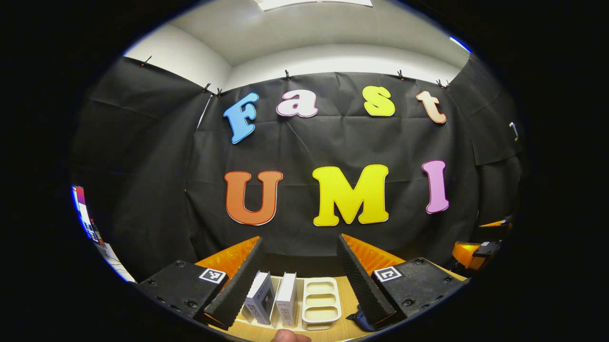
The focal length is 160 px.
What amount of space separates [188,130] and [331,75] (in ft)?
3.157

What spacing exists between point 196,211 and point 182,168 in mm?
287

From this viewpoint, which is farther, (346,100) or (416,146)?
(346,100)

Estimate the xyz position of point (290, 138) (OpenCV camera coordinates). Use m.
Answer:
(-0.059, -0.182, 0.717)

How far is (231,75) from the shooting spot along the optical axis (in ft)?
4.372

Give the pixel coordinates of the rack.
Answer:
[320,299]

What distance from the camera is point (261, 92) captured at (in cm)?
79.6

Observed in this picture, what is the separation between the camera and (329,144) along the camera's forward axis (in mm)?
689

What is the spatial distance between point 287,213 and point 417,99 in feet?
3.310

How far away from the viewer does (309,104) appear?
74.8 cm

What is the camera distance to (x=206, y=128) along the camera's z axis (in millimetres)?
756

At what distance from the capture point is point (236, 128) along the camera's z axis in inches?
30.02

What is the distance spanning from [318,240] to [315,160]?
1.343 ft

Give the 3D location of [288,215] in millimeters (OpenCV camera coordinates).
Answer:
(-64, 218, 647)

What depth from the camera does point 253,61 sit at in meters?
1.319

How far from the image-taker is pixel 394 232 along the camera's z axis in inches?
22.28
